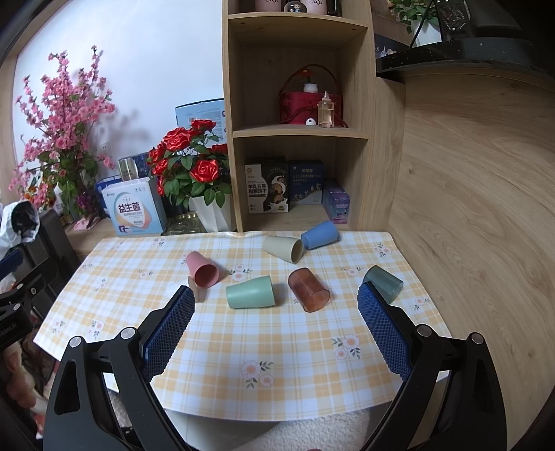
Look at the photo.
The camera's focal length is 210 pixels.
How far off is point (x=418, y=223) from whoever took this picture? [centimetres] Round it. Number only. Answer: 54
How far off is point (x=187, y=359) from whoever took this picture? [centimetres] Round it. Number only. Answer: 36
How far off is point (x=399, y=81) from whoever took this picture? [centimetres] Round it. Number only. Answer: 46
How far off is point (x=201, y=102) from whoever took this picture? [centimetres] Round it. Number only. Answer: 74
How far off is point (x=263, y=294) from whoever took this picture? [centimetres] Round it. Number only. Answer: 45
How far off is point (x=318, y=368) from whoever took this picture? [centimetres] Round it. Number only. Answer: 35
